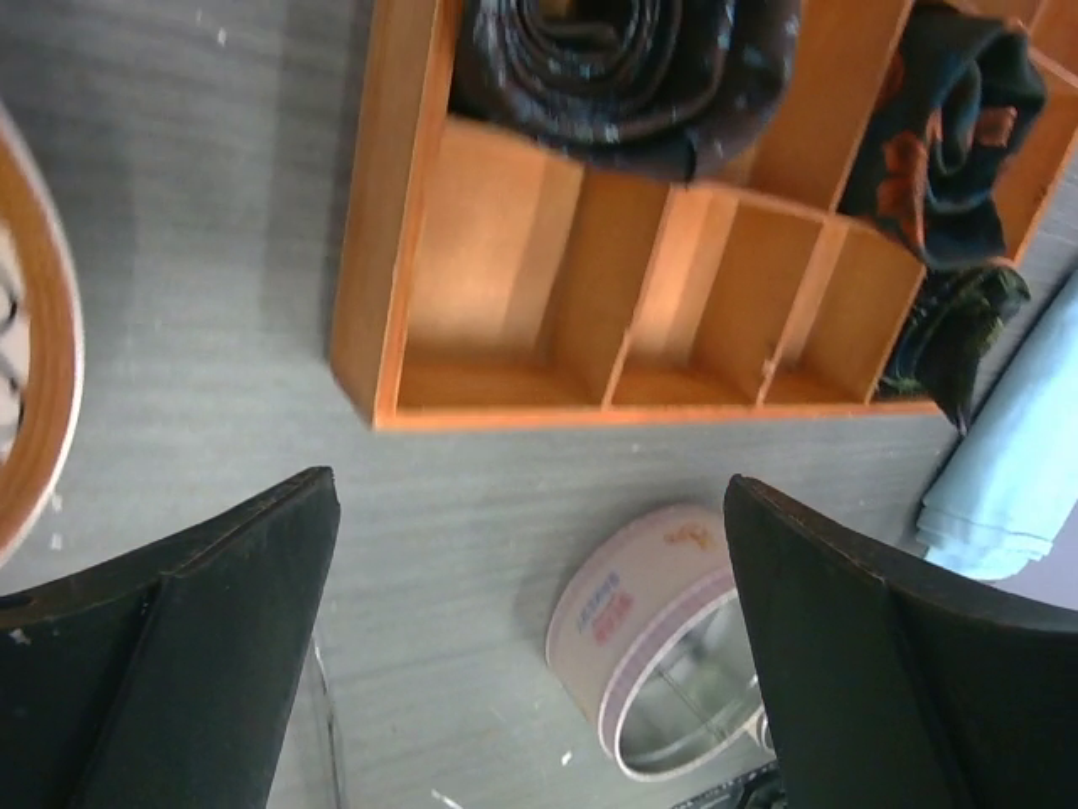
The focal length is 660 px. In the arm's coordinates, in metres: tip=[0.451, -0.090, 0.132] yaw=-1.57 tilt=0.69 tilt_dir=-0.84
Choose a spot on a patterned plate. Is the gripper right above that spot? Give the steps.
Patterned plate: pixel (39, 294)
Going straight down, the gripper lands at: (370, 339)
Offset right in the picture ~ -0.087 m
Offset up in the picture ~ 0.037 m
Picture right, in the arm's axes = (cos(yaw), sin(yaw)) = (cos(-1.57), sin(-1.57)) = (0.001, -1.000)
Picture up, in the arm's axes = (-sin(yaw), cos(yaw)) = (1.000, 0.001)
Move = offset right * picture right + offset up * picture up = -0.087 * (0.001, -1.000) + 0.037 * (1.000, 0.001) = (0.037, 0.087) m
Goal = tip + move = (0.451, -0.090) + (0.037, 0.087) = (0.488, -0.003) m
Distance to move = sqrt(0.037**2 + 0.087**2) = 0.095 m
Lined up (within 0.02 m)? 0.095 >= 0.02, so no
